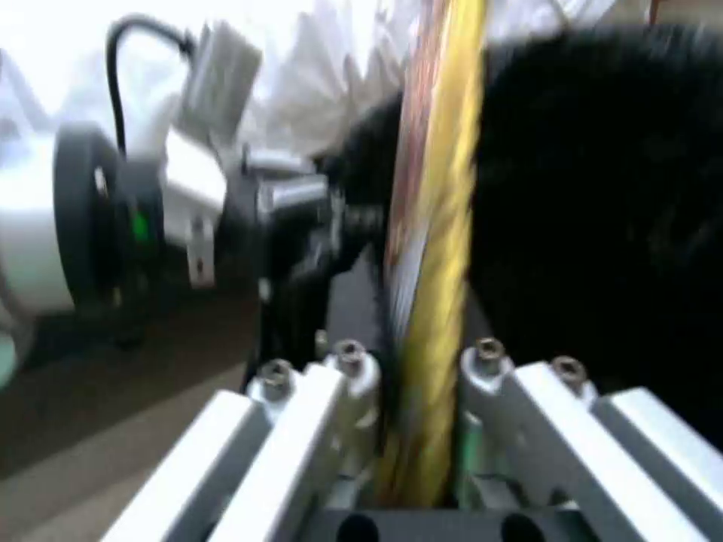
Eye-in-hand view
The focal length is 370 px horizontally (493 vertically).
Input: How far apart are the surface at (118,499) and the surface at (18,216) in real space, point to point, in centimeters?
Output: 55.6
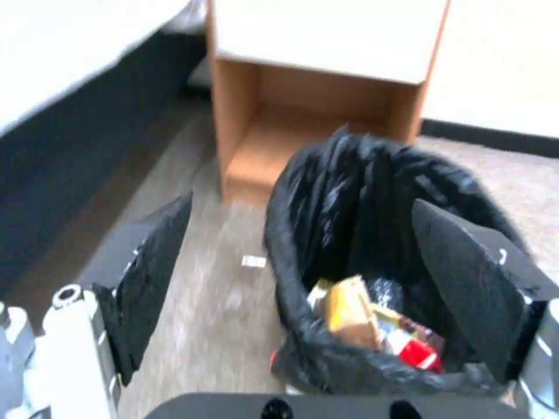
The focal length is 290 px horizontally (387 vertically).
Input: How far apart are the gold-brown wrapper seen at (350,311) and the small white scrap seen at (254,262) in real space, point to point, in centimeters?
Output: 31.5
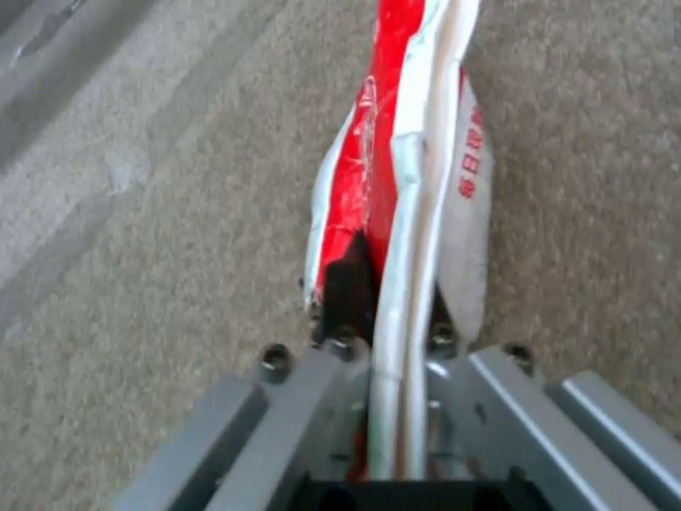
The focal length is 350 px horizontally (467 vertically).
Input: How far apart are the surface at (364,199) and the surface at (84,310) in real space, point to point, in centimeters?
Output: 18.6
